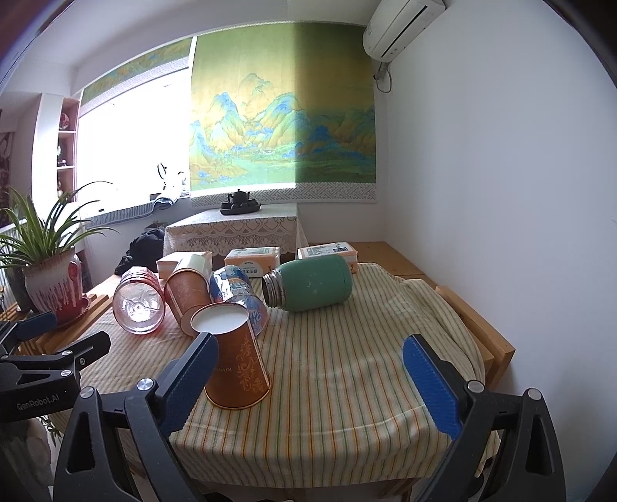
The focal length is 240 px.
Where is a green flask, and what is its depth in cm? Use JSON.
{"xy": [320, 281], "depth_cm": 32.7}
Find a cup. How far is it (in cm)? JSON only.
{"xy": [238, 382], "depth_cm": 18.2}
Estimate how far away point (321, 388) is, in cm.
21.5
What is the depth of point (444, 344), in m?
0.253
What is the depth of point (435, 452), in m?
0.135
